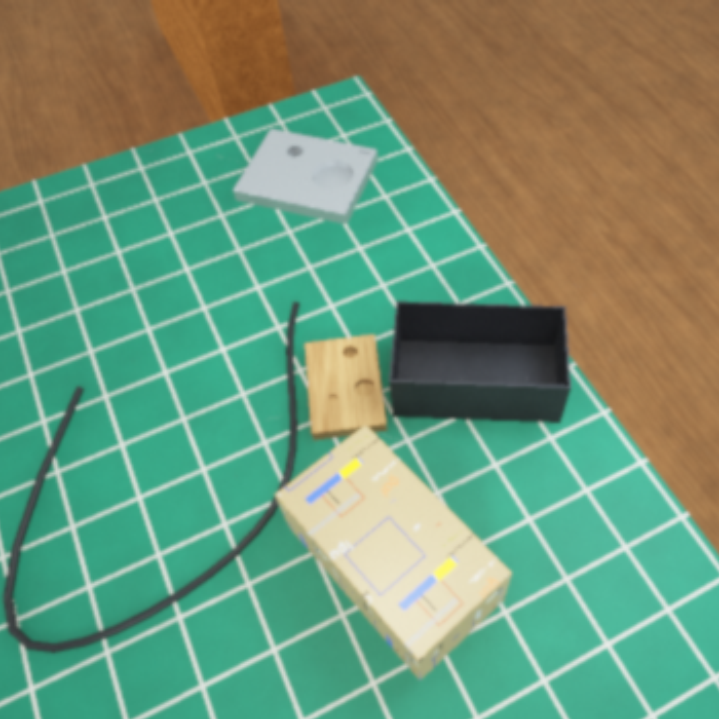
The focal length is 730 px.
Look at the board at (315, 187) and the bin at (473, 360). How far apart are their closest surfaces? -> 145mm.
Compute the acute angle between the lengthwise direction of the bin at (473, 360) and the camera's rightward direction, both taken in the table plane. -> 6°.
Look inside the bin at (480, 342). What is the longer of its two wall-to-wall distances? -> 130mm.
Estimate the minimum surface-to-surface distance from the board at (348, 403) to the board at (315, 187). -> 141mm.
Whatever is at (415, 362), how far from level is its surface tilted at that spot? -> 0°.
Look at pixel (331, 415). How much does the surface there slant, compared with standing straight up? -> 90°.
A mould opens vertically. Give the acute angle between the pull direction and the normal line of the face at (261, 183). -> 1°.
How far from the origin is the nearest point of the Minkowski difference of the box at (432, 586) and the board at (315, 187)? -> 254mm.
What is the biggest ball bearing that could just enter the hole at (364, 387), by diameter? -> 17mm.
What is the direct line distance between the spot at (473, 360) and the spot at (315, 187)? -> 241mm.
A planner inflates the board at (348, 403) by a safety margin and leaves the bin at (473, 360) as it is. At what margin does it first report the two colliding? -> 6mm.
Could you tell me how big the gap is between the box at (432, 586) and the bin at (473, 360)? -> 44mm.
